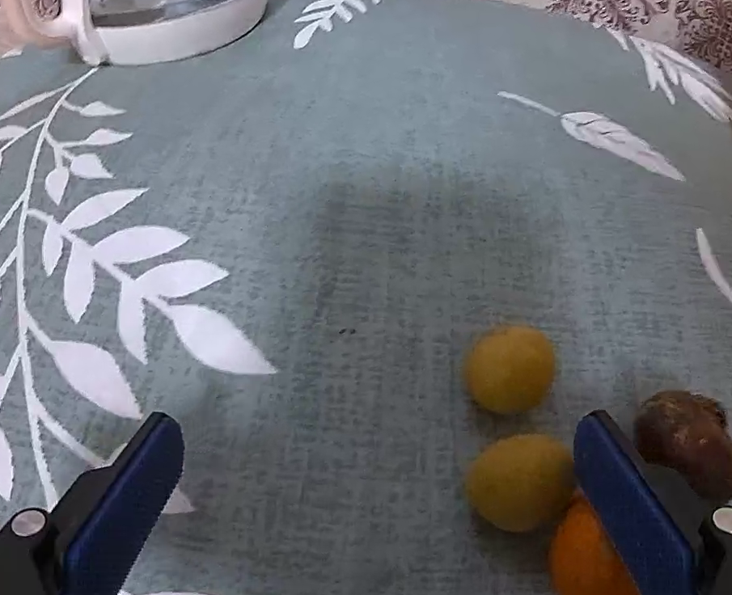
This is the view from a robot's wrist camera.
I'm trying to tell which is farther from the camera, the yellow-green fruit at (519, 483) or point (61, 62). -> point (61, 62)
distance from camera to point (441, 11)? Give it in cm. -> approx. 33.6 cm
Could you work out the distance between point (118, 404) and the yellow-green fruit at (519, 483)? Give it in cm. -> approx. 11.5 cm
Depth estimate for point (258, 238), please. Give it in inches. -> approx. 7.0 in
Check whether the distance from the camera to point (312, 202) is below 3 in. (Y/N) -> N
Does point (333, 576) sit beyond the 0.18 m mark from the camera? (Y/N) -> N
